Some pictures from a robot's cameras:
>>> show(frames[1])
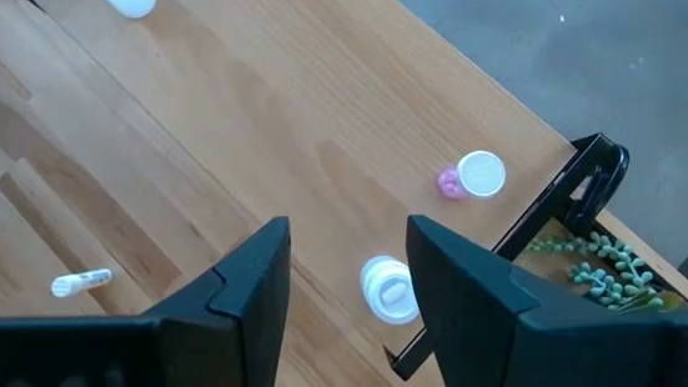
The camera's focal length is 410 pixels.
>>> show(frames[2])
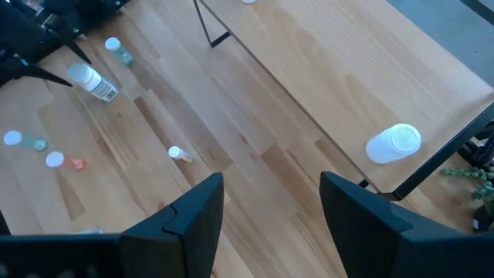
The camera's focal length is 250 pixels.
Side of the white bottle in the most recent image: right.
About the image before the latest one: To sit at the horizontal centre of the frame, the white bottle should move right.
